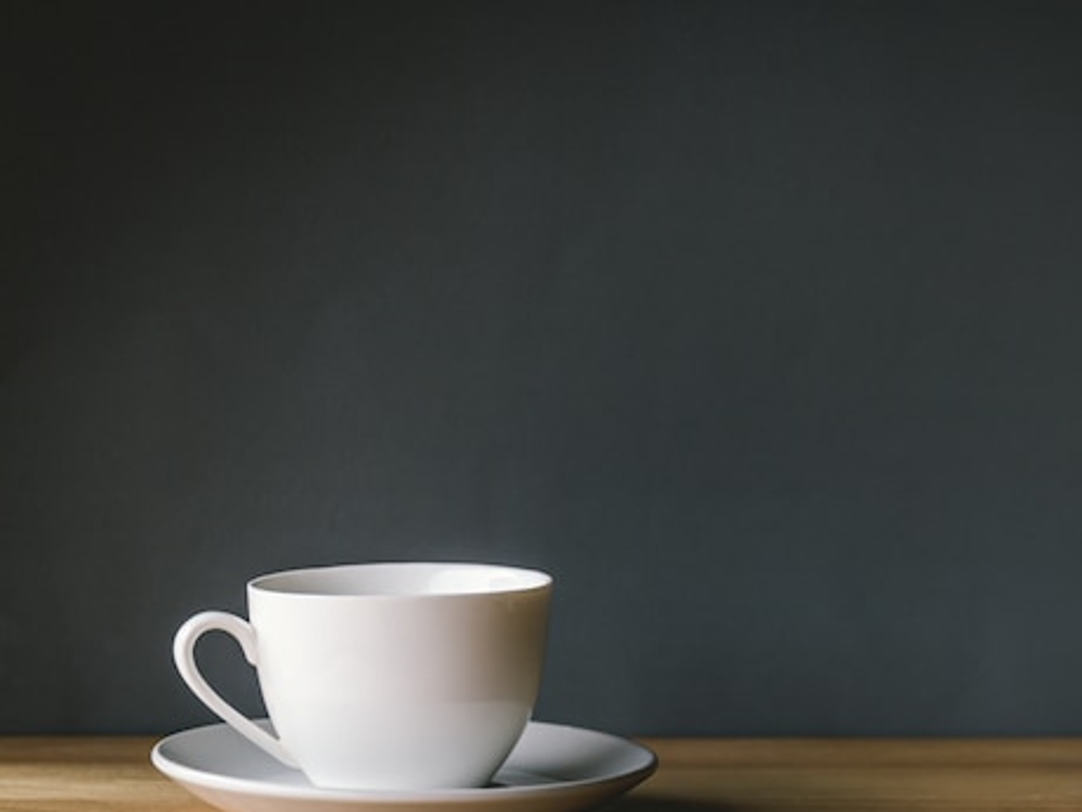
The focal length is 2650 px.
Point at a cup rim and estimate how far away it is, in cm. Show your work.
Pixel: (401, 582)
Opposite edges: (248, 584), (551, 580)
Apparent size = sqrt((551 - 248)^2 + (584 - 580)^2) = 303 px
Real size: about 9.2 cm
Depth = focal length * real size / apparent size = 2650 * 9.2 / 303 = 80.5 cm
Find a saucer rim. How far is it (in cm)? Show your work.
Pixel: (408, 796)
Opposite edges: (163, 773), (657, 768)
Apparent size = sqrt((657 - 163)^2 + (773 - 768)^2) = 494 px
Real size: about 14.0 cm
Depth = focal length * real size / apparent size = 2650 * 14.0 / 494 = 75.1 cm
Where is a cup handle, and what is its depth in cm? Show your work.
Pixel: (210, 693)
Opposite edges: (191, 617), (292, 768)
Apparent size = sqrt((292 - 191)^2 + (768 - 617)^2) = 182 px
Real size: about 5.2 cm
Depth = focal length * real size / apparent size = 2650 * 5.2 / 182 = 75.7 cm
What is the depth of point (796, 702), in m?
0.948
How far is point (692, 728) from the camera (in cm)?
94.8
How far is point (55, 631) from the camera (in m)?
0.939
